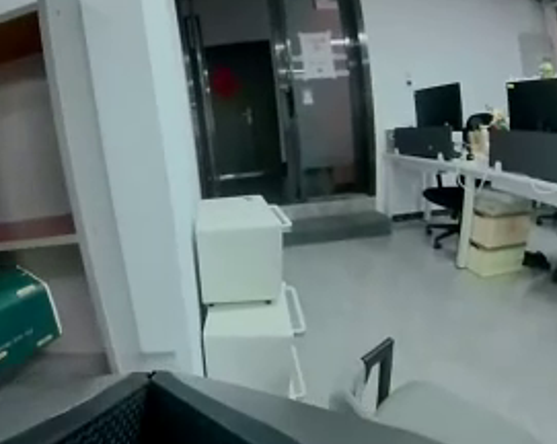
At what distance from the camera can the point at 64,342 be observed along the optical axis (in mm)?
470

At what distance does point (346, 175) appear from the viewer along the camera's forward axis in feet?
11.366

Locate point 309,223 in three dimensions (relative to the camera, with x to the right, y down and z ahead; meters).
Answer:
(0.309, 0.011, 3.235)

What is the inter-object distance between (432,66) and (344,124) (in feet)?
4.071

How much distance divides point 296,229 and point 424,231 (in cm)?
137.9

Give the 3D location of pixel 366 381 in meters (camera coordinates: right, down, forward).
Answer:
(0.212, 0.347, 0.685)

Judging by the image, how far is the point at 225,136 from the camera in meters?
3.093

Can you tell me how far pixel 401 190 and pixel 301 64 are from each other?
169.3 cm

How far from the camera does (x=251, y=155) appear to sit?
3.202m

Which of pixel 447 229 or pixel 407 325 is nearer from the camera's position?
pixel 407 325

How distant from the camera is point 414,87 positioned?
332.1cm

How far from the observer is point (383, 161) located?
340.4 cm

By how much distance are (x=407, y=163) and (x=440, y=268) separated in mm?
1152

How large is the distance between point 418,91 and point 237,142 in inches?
71.82

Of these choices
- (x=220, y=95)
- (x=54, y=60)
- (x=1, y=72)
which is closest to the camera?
(x=54, y=60)

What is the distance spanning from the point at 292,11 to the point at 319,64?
1.973ft

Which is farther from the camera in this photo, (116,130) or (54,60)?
(116,130)

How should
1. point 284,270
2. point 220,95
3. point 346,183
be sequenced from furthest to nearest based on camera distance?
1. point 346,183
2. point 220,95
3. point 284,270

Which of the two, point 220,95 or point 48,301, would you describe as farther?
point 220,95

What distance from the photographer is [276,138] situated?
321.2 cm

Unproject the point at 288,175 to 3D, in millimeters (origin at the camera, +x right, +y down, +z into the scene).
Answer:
(115, -476, 3310)

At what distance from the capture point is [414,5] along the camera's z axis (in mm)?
3100

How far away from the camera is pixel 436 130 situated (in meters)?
2.653
